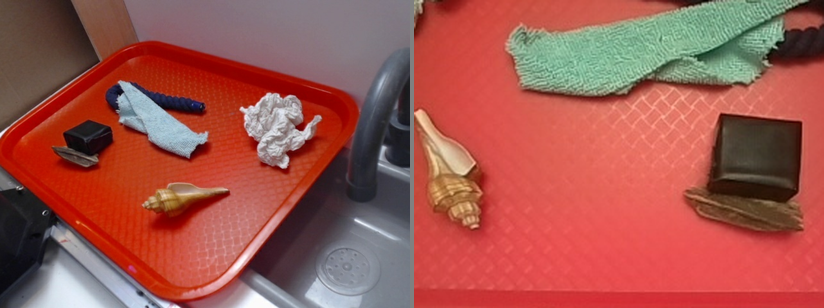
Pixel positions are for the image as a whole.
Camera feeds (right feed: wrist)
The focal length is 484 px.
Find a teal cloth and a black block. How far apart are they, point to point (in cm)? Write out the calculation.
Teal cloth: at (654, 53), depth: about 30.9 cm
Black block: at (757, 156), depth: about 27.8 cm
Offset across the image: about 9.1 cm
Depth offset = 30.9 - 27.8 = 3.1 cm
Straight-line distance = sqrt(offset across the image^2 + depth offset^2) = sqrt(9.1^2 + 3.1^2) = 9.6 cm
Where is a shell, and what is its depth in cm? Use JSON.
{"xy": [448, 174], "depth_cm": 29.6}
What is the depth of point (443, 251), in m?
0.31
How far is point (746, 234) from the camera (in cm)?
30.8
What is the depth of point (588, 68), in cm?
31.1
